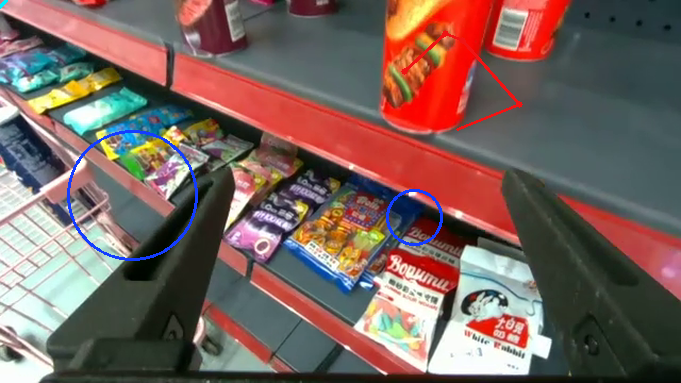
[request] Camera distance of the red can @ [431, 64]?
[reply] 21.2 cm, roughly.
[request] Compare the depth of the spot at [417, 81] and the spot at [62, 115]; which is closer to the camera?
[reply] Pretty sure it's the spot at [417, 81].
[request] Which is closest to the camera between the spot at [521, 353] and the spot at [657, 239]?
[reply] It looks like the spot at [657, 239] is nearer.
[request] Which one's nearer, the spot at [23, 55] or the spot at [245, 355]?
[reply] The spot at [245, 355], by the look of it.
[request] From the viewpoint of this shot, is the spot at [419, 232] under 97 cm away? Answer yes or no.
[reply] yes
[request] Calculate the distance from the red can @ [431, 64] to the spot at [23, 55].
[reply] 175.3 cm
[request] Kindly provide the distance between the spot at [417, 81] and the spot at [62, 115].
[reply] 124.3 cm
